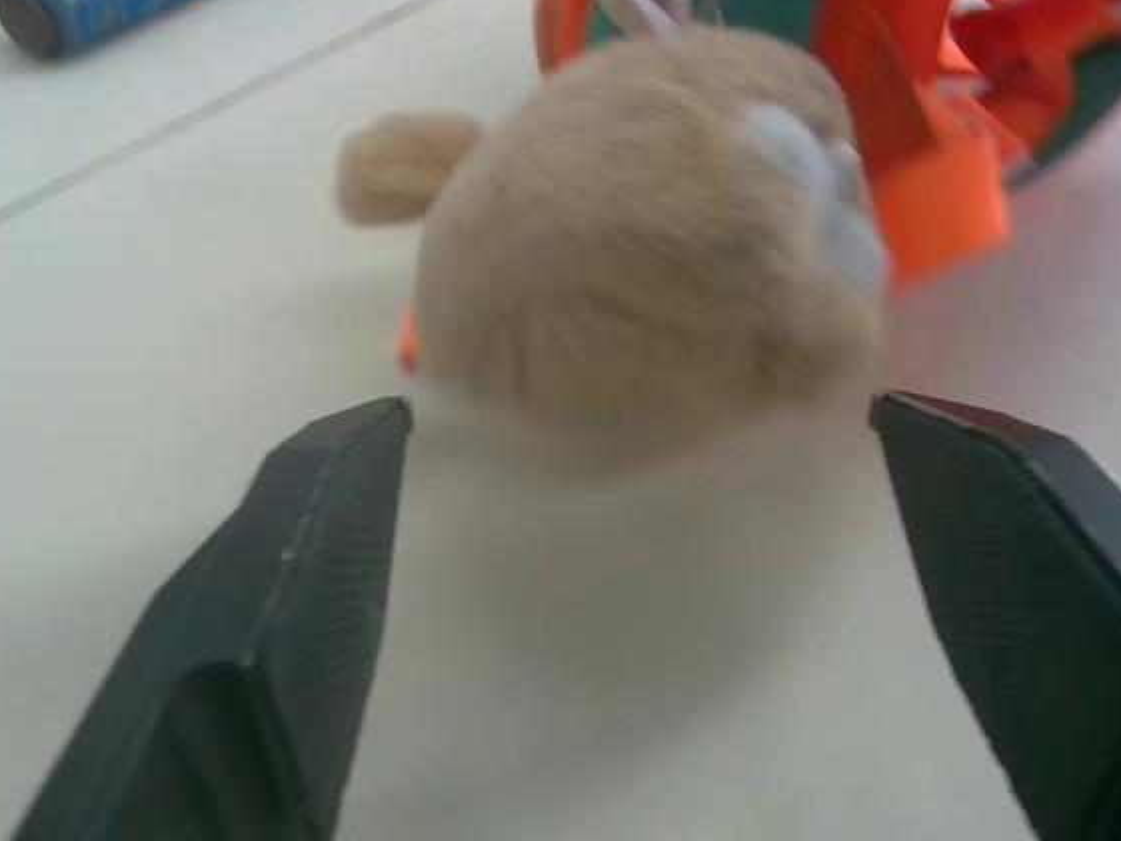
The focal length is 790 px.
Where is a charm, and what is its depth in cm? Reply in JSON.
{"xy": [644, 230], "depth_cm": 10.2}
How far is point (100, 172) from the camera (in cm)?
25.6
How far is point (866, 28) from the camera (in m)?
0.158
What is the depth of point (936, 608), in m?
0.088
